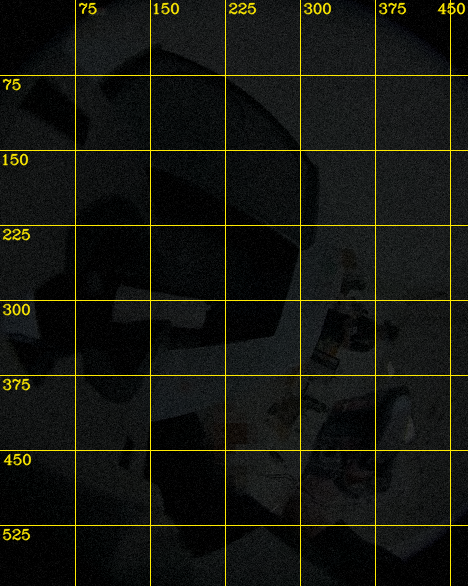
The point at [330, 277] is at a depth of 0.36 metres.
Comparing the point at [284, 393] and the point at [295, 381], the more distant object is the point at [284, 393].
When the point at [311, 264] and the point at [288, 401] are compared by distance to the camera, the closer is the point at [311, 264].
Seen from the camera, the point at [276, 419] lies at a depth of 2.56 metres.
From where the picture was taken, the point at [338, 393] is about 2.83 metres away.
